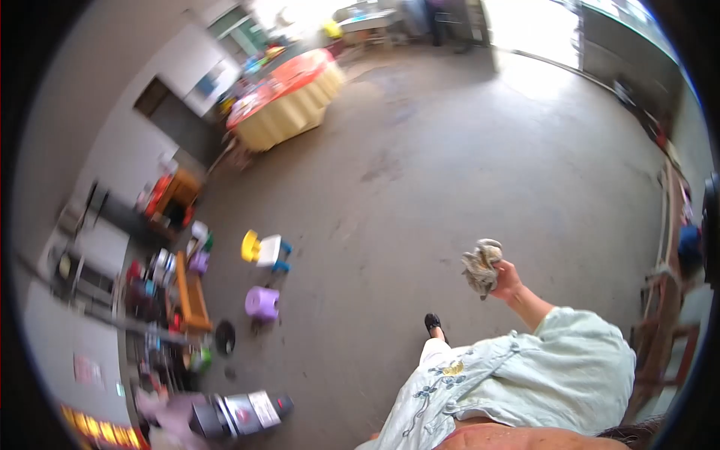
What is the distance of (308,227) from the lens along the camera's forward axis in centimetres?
197.1

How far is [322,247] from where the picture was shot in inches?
73.43

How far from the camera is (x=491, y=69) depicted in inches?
63.95

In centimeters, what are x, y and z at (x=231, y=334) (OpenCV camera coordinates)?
(-134.4, 104.4, 185.0)

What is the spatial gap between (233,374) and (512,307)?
7.470ft

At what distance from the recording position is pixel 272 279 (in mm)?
1897

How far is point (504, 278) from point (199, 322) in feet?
8.873

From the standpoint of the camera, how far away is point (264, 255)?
179.9 centimetres

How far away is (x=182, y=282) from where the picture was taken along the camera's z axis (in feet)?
6.621

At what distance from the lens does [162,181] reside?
2.949 meters

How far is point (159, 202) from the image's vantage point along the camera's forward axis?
298.5 cm

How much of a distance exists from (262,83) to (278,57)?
5.570 feet

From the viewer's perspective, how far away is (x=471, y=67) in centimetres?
172.0

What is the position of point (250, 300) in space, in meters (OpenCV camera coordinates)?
(-0.959, 0.585, 1.692)

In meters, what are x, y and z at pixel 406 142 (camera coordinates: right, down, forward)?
(0.346, -0.758, 1.914)

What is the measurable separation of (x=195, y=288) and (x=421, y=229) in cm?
274.7
